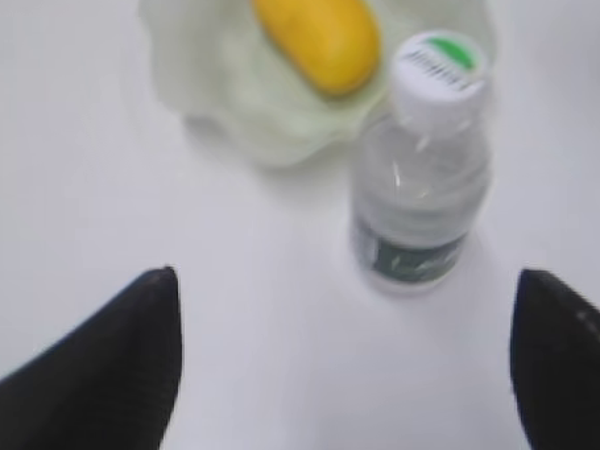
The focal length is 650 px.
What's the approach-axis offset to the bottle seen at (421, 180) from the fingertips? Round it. roughly 13 cm
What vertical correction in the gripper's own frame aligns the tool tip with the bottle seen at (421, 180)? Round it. down by 3 cm
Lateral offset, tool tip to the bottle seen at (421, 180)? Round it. right by 3 cm
